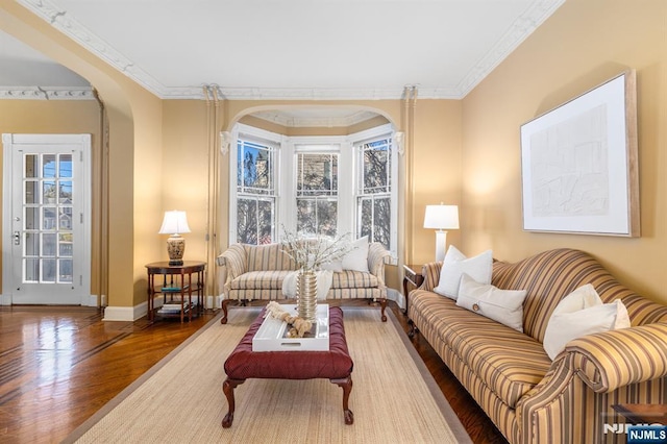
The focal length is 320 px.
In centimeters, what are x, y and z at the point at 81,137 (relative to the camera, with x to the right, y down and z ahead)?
(-351, -118, 450)

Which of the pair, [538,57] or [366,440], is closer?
[366,440]

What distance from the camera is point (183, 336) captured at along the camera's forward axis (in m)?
3.54

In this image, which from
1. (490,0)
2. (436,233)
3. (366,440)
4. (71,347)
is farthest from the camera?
(436,233)

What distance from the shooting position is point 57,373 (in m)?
2.66

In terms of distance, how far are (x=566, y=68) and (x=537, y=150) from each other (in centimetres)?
63

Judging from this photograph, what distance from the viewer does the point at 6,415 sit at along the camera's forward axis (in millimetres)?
2109

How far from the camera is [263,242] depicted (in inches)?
209

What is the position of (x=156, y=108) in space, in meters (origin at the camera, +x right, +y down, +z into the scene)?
(-2.43, -1.56, 4.45)

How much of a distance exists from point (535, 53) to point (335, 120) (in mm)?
3162

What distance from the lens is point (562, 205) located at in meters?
2.45

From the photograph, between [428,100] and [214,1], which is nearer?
[214,1]

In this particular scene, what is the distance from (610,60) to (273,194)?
439 centimetres

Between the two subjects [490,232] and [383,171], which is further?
[383,171]

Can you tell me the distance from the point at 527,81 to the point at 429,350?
269 cm

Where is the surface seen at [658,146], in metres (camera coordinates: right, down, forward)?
(1.80, -0.42, 1.79)

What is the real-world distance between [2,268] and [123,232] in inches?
84.5

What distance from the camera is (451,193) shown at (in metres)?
4.48

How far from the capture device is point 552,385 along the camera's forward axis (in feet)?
4.70

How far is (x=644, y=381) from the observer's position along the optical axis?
55.3 inches

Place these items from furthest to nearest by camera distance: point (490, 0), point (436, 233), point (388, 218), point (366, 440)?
point (388, 218)
point (436, 233)
point (490, 0)
point (366, 440)

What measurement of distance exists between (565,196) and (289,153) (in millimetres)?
4095

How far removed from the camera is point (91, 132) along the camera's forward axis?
4516 millimetres
